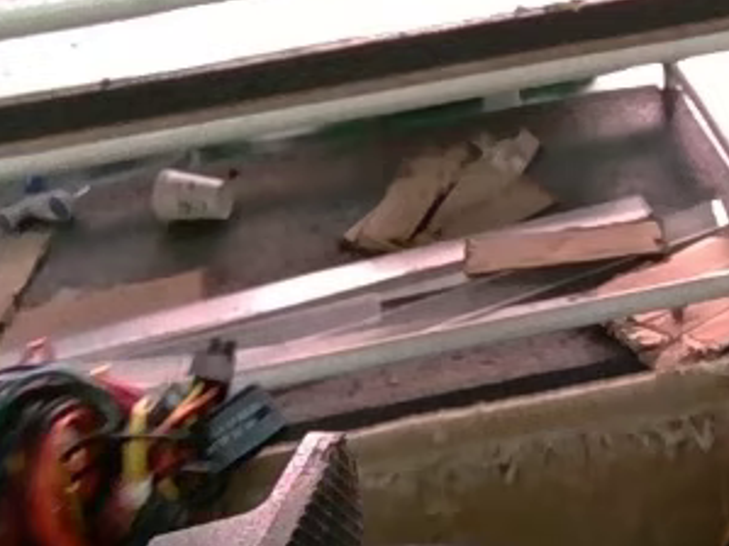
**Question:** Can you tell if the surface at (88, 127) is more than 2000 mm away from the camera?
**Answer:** no

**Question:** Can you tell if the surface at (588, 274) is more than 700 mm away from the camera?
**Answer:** yes

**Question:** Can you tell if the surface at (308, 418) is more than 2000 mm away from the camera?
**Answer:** no

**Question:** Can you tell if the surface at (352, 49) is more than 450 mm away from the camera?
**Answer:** yes

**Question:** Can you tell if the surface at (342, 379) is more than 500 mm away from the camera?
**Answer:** yes

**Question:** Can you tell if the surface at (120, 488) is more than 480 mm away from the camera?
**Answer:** no

